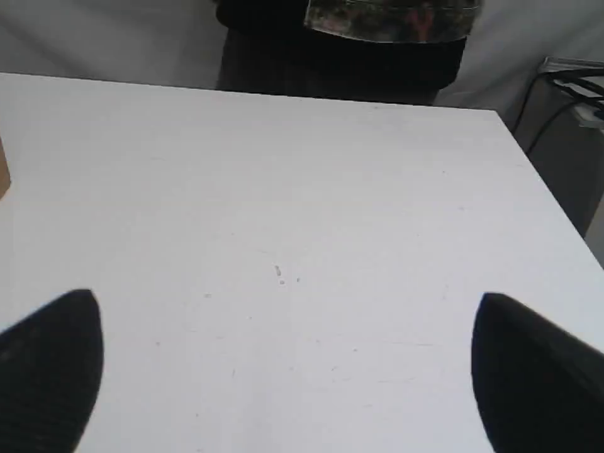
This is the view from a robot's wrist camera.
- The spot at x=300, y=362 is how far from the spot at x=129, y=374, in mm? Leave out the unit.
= 101
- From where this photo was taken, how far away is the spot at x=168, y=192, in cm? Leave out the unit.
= 49.1
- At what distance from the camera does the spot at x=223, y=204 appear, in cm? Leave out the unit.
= 48.6
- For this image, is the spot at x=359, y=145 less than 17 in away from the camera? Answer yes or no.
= no
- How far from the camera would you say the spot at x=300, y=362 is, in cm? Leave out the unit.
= 35.5
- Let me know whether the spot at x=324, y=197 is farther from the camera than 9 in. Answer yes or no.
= yes
